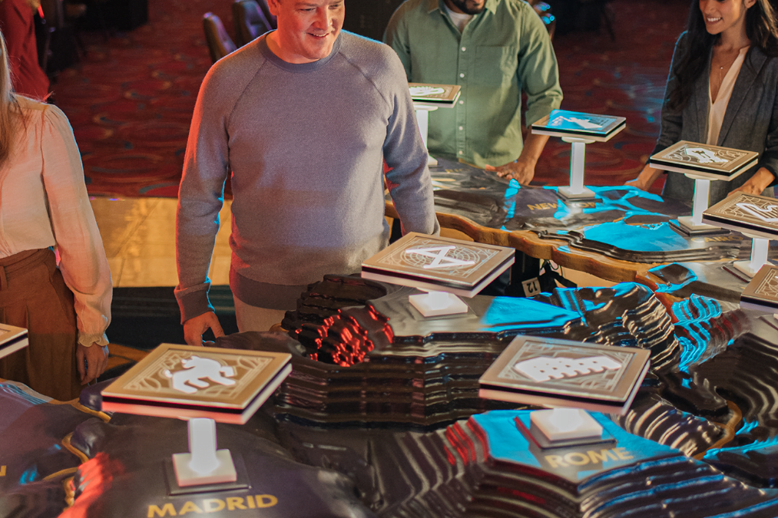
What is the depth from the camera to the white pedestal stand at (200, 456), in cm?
152.6
